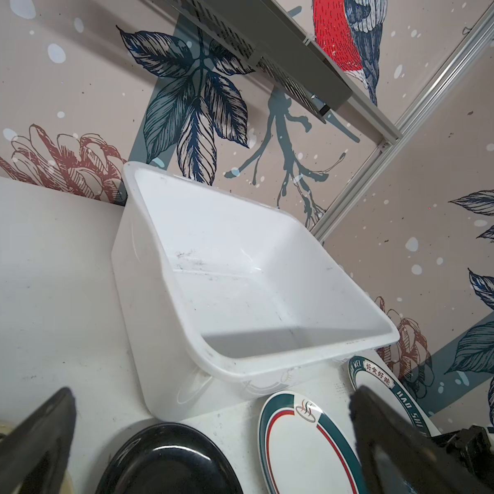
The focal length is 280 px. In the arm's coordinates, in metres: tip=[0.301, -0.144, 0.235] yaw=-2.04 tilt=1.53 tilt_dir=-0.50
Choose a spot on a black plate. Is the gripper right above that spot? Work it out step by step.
Black plate: at (168, 460)
Going straight down, the gripper lands: below the picture
Error right in the picture: about 0.072 m
Error up in the picture: about 0.083 m
Picture right, in the arm's axes = (cos(yaw), sin(yaw)) = (cos(-2.04), sin(-2.04)) = (-0.452, -0.892)
Picture up, in the arm's axes = (-sin(yaw), cos(yaw)) = (0.892, -0.452)
Move = error right * picture right + error up * picture up = 0.072 * (-0.452, -0.892) + 0.083 * (0.892, -0.452) = (0.041, -0.102) m
Goal = tip + move = (0.301, -0.144) + (0.041, -0.102) = (0.342, -0.246) m
Distance to move = sqrt(0.041^2 + (-0.102)^2) = 0.110 m
Lined up (within 0.02 m)? 0.110 >= 0.02, so no
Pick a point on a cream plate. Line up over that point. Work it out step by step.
Cream plate: at (308, 457)
Going straight down, the gripper lands: below the picture
Error right in the picture: about 0.269 m
Error up in the picture: about 0.128 m
Picture right, in the arm's axes = (cos(yaw), sin(yaw)) = (cos(-2.04), sin(-2.04)) = (-0.452, -0.892)
Picture up, in the arm's axes = (-sin(yaw), cos(yaw)) = (0.892, -0.452)
Move = error right * picture right + error up * picture up = 0.269 * (-0.452, -0.892) + 0.128 * (0.892, -0.452) = (-0.007, -0.298) m
Goal = tip + move = (0.301, -0.144) + (-0.007, -0.298) = (0.294, -0.442) m
Distance to move = sqrt((-0.007)^2 + (-0.298)^2) = 0.298 m
Lined up before moving (within 0.02 m)? 0.298 >= 0.02, so no
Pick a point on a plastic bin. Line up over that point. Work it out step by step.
Plastic bin: at (244, 311)
Going straight down, the gripper lands: below the picture
Error right in the picture: about 0.197 m
Error up in the picture: about 0.341 m
Picture right, in the arm's axes = (cos(yaw), sin(yaw)) = (cos(-2.04), sin(-2.04)) = (-0.452, -0.892)
Picture up, in the arm's axes = (-sin(yaw), cos(yaw)) = (0.892, -0.452)
Move = error right * picture right + error up * picture up = 0.197 * (-0.452, -0.892) + 0.341 * (0.892, -0.452) = (0.215, -0.330) m
Goal = tip + move = (0.301, -0.144) + (0.215, -0.330) = (0.516, -0.474) m
Distance to move = sqrt(0.215^2 + (-0.330)^2) = 0.394 m
Lined up before moving (within 0.02 m)? 0.394 >= 0.02, so no
